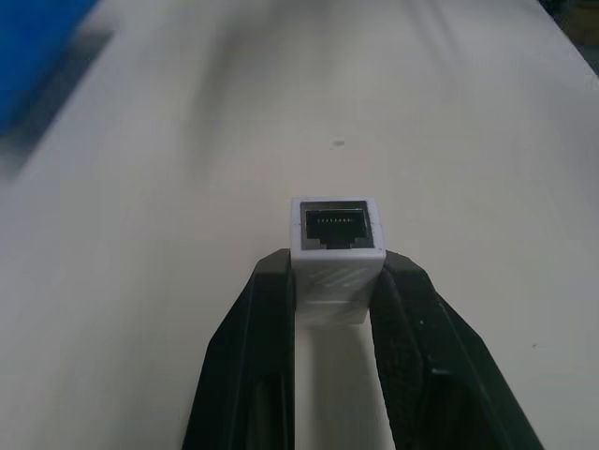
the spot at pixel 273,335 z distance from camera ... 65 millimetres
closer: the spot at pixel 382,271 or the spot at pixel 414,349 ... the spot at pixel 414,349
excess range of the spot at pixel 323,291 relative to the spot at pixel 245,351 ... 27 millimetres
farther from camera (the spot at pixel 234,38 vs the spot at pixel 327,250) ... the spot at pixel 234,38
